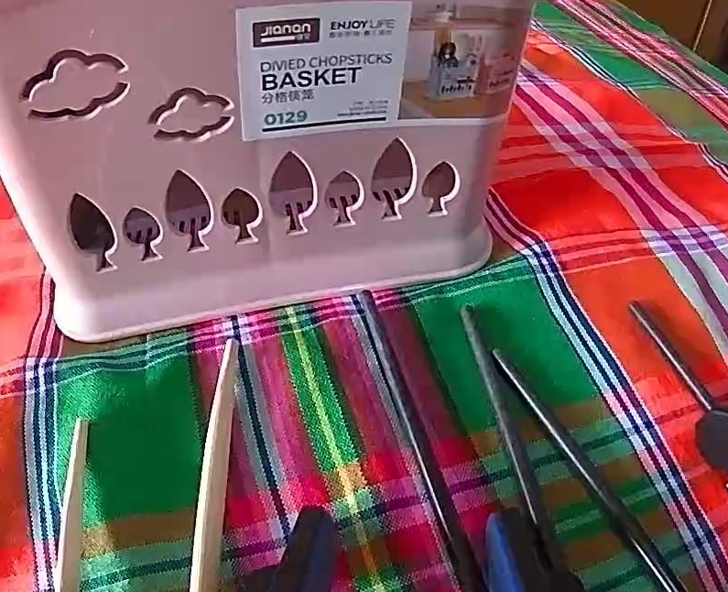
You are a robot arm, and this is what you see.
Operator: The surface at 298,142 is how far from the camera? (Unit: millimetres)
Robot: 138 millimetres.
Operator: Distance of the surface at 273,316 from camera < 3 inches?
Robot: No.
